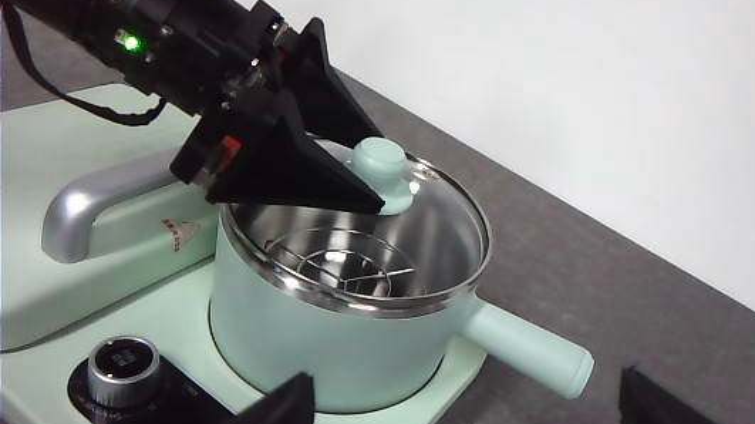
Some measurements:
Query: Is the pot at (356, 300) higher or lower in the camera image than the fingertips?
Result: The pot at (356, 300) is higher in the camera image.
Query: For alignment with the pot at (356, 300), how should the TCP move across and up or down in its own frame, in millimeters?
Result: The gripper should go 55 mm left and 72 mm down.
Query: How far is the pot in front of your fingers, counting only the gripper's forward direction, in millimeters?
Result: 182 mm along the approach axis.
